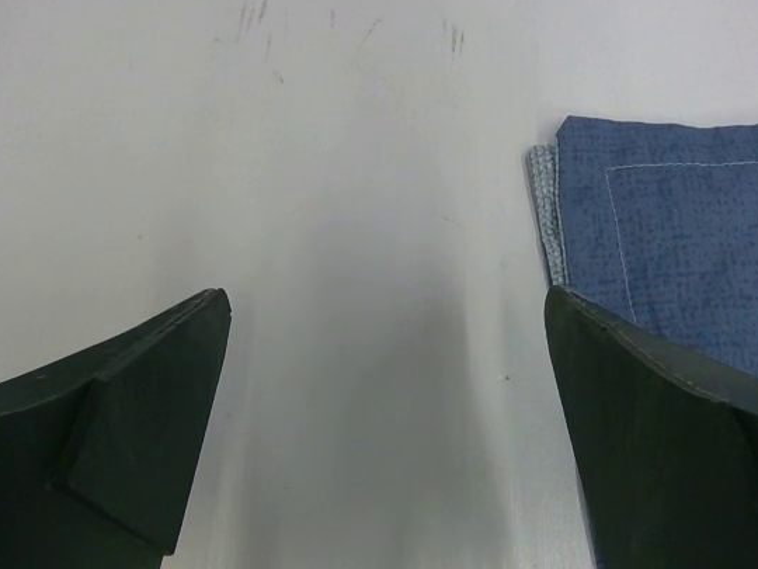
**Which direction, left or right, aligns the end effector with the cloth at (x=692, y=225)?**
Looks like right.

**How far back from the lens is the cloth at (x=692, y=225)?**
Depth: 0.201 m.

